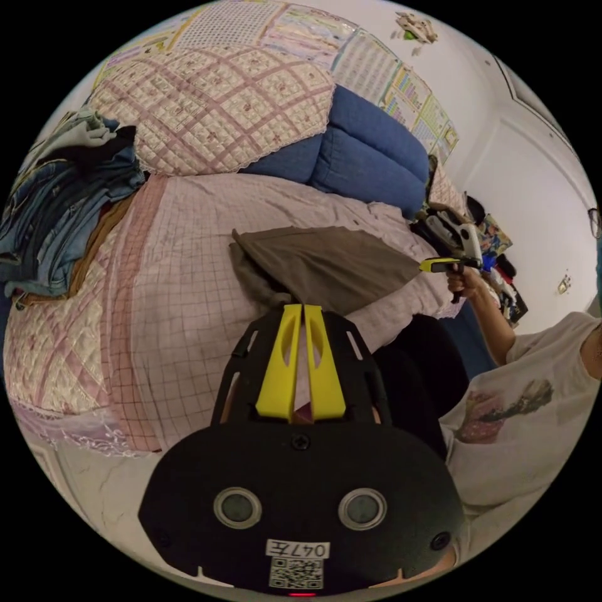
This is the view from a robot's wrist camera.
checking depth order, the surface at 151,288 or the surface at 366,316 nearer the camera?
It looks like the surface at 151,288 is nearer.

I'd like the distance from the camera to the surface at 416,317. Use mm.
Depth: 721 mm.

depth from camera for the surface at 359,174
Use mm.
It's 1213 mm away.

